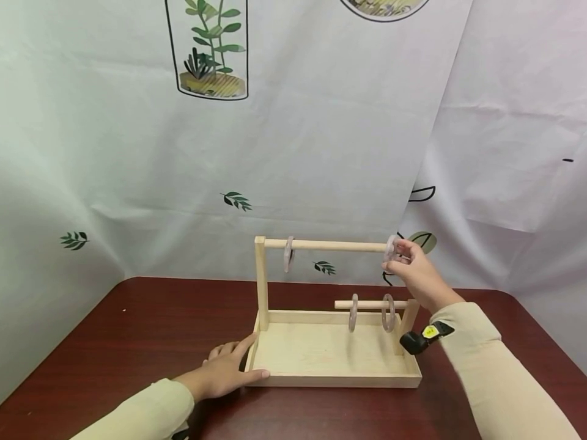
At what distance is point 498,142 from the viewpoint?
0.506 metres

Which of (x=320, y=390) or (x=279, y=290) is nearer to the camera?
(x=320, y=390)

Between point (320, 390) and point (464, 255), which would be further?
point (464, 255)

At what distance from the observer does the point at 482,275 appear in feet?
2.267

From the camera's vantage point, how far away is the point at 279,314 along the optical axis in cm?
60.3

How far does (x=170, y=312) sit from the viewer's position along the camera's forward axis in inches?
24.67

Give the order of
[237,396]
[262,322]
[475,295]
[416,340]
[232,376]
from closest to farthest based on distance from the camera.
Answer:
[416,340] < [232,376] < [237,396] < [262,322] < [475,295]

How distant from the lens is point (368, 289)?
0.712 metres

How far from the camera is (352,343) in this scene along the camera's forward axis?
55.2 cm

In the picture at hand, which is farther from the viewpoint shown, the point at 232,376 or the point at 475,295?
the point at 475,295

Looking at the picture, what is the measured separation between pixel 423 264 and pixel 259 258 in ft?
0.881

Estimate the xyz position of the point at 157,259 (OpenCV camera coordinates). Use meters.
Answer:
(-0.319, 0.105, 0.696)

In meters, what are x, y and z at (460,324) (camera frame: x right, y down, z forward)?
(0.213, 0.148, 0.342)

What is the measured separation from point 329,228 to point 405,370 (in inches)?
13.29

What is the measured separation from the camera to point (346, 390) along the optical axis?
47.1cm

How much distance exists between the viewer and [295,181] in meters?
0.567

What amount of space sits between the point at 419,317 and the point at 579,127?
454 mm

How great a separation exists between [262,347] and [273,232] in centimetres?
26.0

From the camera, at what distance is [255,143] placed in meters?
0.527

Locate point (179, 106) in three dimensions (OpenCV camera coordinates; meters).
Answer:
(-0.190, -0.210, 0.490)

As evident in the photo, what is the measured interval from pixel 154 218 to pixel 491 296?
0.806m

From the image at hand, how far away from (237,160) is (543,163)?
56.8 centimetres

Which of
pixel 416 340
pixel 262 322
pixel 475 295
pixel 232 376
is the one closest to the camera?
pixel 416 340
